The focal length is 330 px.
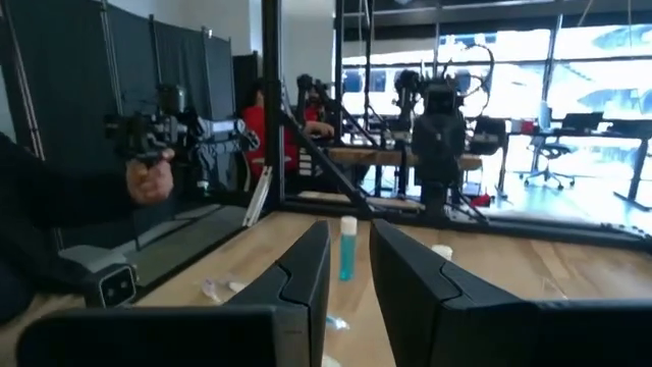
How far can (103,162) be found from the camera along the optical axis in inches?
92.80

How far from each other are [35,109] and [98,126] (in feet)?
1.266

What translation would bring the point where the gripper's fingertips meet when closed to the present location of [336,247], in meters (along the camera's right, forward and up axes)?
(0.012, 0.489, -0.100)

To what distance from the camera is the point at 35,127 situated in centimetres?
195.1

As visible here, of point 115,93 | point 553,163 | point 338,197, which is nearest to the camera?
point 338,197

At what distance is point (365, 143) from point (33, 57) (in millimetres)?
2014

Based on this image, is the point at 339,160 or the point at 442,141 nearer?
the point at 442,141

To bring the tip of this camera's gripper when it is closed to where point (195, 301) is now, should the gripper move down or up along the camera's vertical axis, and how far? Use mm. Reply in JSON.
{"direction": "down", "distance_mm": 137}

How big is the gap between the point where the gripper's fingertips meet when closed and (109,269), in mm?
405

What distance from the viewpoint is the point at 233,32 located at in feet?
11.865

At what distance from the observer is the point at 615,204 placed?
3087 millimetres

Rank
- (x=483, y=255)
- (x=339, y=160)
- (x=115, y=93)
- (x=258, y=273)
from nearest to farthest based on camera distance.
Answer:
1. (x=258, y=273)
2. (x=483, y=255)
3. (x=339, y=160)
4. (x=115, y=93)

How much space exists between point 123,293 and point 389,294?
0.431m

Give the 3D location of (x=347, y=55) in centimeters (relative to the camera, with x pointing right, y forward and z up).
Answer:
(25.7, 358.5, 135.5)

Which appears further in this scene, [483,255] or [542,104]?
[542,104]

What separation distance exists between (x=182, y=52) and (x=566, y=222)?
320.5cm

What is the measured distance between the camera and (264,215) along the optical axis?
76.7cm

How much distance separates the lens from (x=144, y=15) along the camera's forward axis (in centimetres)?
266.7

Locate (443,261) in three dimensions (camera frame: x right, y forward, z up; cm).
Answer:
(2.8, 7.7, -1.9)

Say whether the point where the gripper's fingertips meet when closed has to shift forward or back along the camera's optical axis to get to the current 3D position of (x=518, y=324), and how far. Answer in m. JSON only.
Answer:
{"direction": "back", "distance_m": 0.069}

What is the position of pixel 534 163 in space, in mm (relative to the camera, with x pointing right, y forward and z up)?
(2335, 3665, 195)

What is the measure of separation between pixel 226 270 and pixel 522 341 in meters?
0.516

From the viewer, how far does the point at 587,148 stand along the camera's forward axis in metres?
3.444

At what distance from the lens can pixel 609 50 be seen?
137.77 inches

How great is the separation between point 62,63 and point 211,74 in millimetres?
1411

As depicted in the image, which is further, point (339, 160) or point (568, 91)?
point (568, 91)

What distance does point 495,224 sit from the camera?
2.167 ft
